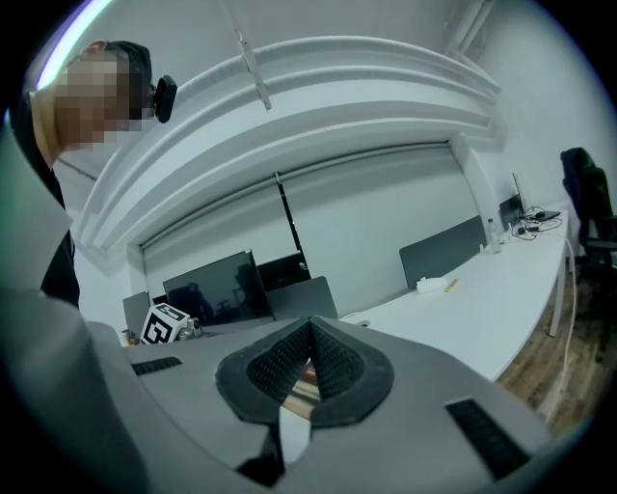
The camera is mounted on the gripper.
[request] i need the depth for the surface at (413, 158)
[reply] Approximately 1009 mm.
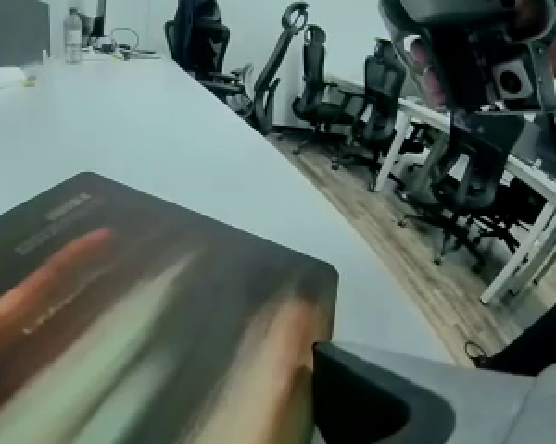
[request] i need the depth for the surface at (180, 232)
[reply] Approximately 165 mm.
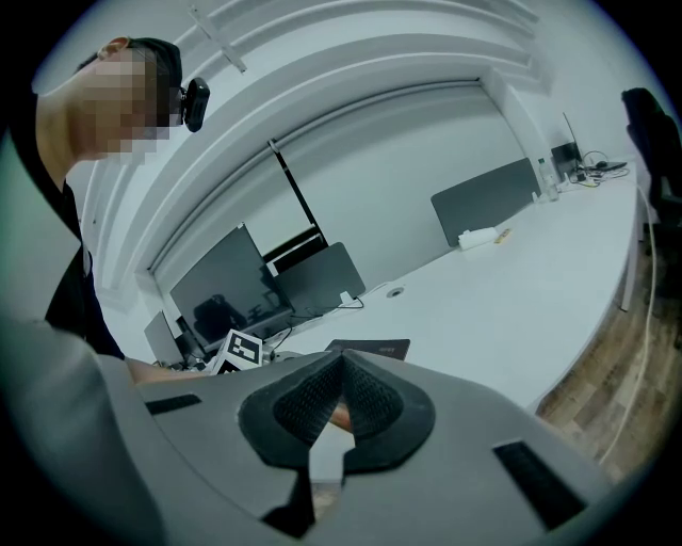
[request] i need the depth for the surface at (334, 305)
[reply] Approximately 686 mm.
